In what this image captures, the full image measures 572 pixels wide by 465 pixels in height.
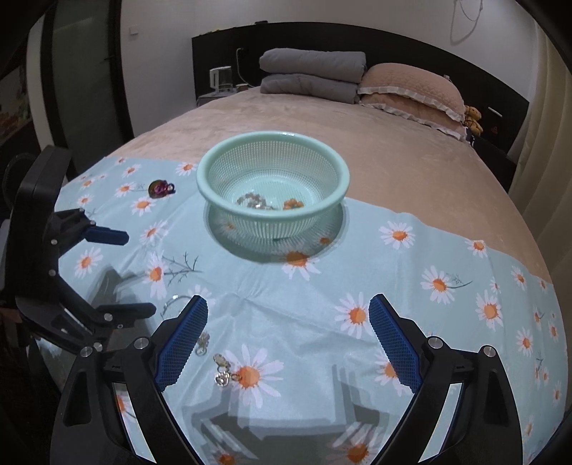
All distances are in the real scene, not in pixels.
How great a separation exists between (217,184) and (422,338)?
32.3 cm

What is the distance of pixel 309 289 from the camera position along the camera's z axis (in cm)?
24.3

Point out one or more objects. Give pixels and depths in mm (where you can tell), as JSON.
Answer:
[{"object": "tan cover", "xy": [322, 118], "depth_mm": 712}, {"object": "silvery chain", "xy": [254, 200]}, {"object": "white appliance", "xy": [222, 81], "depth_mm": 1357}, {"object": "iridescent red pendant", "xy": [160, 187], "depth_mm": 359}, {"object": "mint green mesh basket", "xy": [215, 195]}, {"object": "daisy-print cloth", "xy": [322, 286], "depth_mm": 246}]

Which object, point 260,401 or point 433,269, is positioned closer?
point 260,401

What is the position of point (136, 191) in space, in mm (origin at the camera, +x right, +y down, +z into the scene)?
(-308, -97, 374)

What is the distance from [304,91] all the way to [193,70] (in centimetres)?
140.5

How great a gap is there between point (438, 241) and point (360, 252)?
14.9 cm

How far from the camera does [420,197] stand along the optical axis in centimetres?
38.0

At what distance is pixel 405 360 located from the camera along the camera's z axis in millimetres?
67

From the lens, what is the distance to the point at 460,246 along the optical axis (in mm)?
284

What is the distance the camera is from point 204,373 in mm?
173

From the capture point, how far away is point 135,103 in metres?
1.241

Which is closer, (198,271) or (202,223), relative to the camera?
(198,271)

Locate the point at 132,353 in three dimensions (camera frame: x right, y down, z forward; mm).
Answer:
(-59, 44, 60)

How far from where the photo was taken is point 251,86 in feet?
4.989

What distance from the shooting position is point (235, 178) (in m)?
0.358

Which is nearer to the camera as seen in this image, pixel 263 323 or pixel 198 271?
pixel 263 323

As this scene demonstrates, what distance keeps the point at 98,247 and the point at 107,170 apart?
14.20 inches
